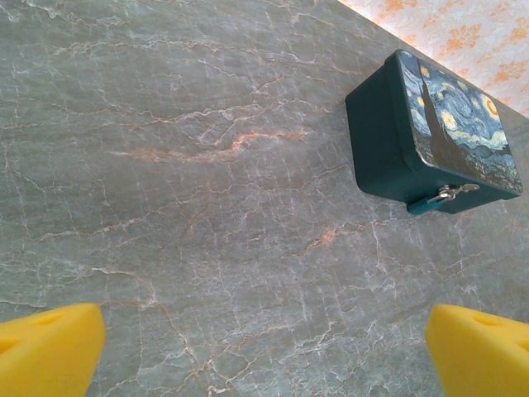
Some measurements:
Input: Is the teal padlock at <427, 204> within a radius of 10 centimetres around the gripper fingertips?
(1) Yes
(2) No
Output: 2
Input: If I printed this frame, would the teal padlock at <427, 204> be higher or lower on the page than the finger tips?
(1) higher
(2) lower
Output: 1
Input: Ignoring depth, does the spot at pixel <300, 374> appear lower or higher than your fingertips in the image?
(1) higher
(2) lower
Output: 2
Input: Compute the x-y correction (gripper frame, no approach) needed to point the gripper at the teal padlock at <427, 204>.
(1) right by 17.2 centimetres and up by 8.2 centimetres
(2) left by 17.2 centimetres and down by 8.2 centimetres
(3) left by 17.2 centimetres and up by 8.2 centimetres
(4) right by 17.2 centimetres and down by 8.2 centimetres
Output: 4
